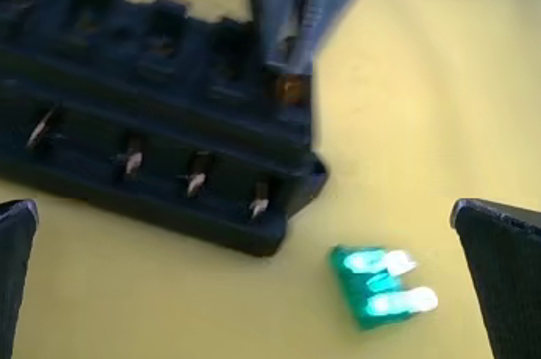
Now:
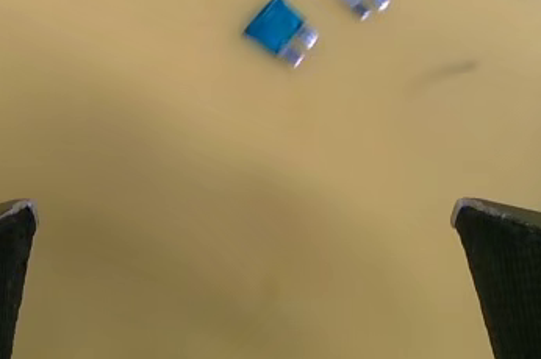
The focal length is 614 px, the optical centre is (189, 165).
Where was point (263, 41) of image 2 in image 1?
out of view
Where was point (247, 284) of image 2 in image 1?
out of view
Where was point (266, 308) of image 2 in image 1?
out of view
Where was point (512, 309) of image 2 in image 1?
on the gripper
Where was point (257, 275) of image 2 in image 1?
out of view
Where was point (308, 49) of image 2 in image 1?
out of view
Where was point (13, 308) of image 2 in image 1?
on the gripper
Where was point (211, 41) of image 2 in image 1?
out of view
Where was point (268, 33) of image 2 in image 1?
out of view
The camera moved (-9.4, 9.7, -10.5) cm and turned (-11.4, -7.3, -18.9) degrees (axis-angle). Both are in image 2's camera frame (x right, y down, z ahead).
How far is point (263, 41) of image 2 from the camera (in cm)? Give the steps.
Same point in image 1: out of view, so can't triangulate
Estimated depth ≈ 17.9 cm
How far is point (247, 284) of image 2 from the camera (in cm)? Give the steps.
Same point in image 1: out of view, so can't triangulate
Estimated depth ≈ 13.5 cm
